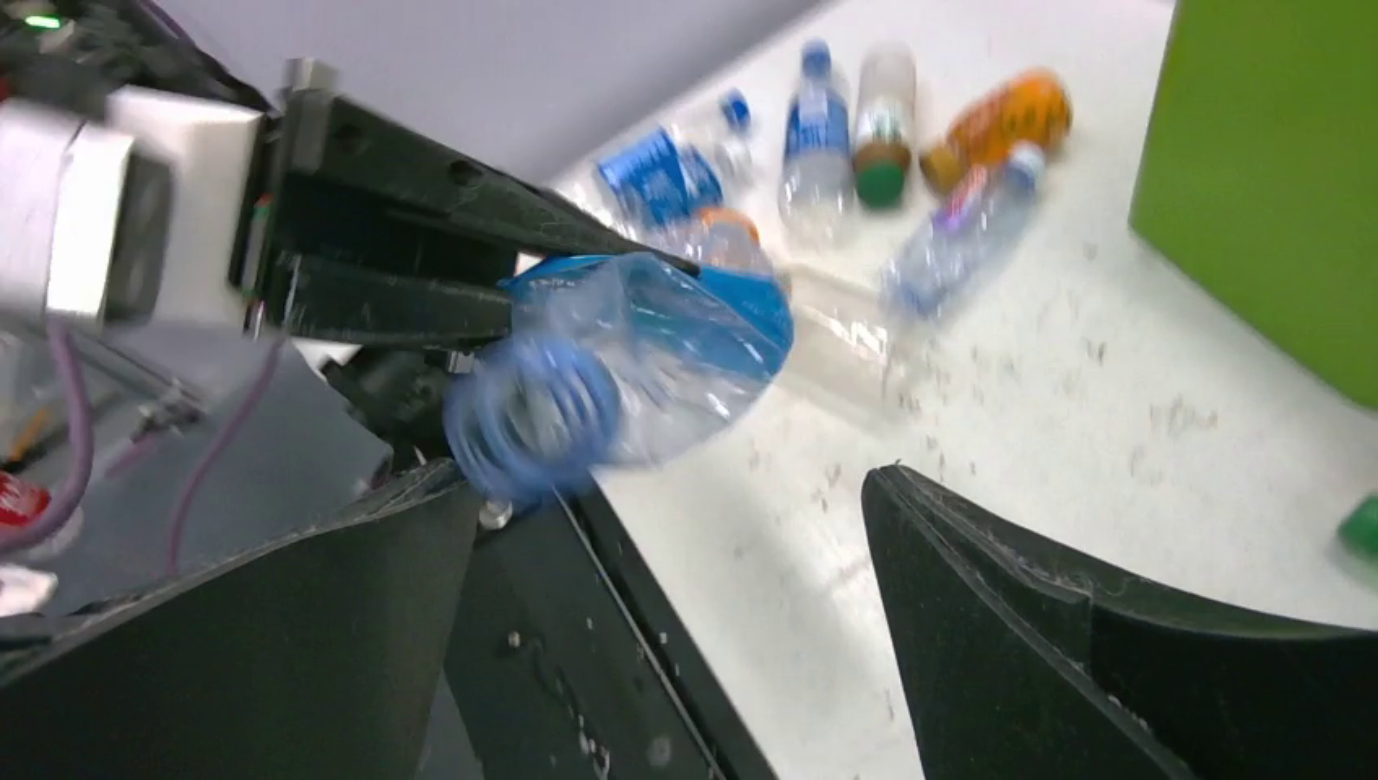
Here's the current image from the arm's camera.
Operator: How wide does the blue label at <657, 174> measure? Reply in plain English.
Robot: The breadth of the blue label at <657, 174> is about 88 mm.
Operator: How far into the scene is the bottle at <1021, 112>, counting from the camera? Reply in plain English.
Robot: The bottle at <1021, 112> has a depth from the camera of 564 mm.
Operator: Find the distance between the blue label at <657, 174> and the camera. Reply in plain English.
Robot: In camera coordinates, the blue label at <657, 174> has a depth of 648 mm.
